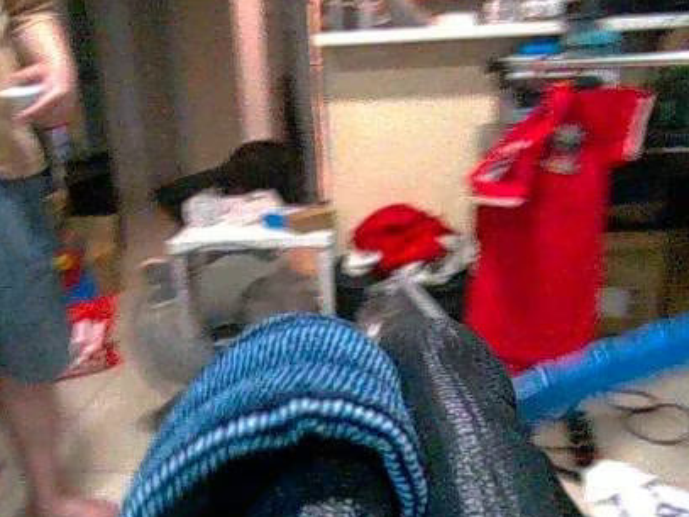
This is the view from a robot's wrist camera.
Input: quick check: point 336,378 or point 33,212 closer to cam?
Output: point 336,378
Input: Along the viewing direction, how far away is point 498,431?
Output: 6.7 centimetres
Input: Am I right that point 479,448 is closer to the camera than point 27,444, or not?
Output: yes
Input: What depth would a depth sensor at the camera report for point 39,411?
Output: 122.8 centimetres
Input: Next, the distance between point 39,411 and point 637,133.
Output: 113.4 centimetres
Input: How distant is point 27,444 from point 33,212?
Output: 43.5 centimetres
